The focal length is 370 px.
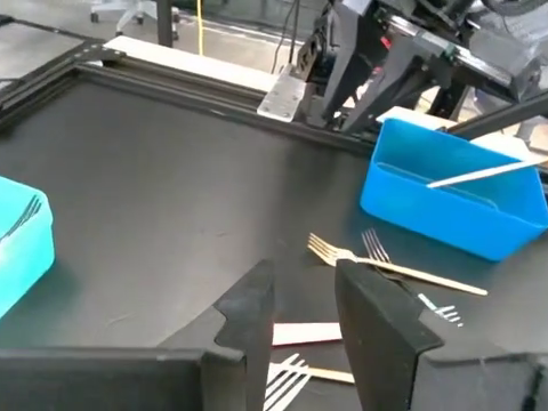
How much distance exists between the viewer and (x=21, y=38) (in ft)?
8.07

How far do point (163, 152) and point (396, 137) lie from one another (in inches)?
11.39

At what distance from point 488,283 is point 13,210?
446 mm

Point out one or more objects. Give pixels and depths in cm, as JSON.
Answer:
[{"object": "pink handle", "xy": [303, 335], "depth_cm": 29.7}]

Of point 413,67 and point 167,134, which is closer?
point 413,67

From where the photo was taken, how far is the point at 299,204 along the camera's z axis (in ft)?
1.35

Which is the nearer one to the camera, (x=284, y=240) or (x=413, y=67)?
(x=413, y=67)

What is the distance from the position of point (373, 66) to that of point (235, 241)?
0.20 m

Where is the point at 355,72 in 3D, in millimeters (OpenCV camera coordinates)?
(61, -100, 279)

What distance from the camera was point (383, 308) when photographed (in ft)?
0.24

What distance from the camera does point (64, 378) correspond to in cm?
3.5

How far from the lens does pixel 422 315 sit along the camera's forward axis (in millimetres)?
70

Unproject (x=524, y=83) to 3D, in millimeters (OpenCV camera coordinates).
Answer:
(157, -76, 232)

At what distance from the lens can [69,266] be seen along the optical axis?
31.3cm

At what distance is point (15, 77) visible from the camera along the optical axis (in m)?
2.12

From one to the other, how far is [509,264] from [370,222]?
0.508 ft

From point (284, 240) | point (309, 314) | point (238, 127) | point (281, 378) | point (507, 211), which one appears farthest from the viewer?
point (238, 127)

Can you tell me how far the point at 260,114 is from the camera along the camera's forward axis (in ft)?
1.67
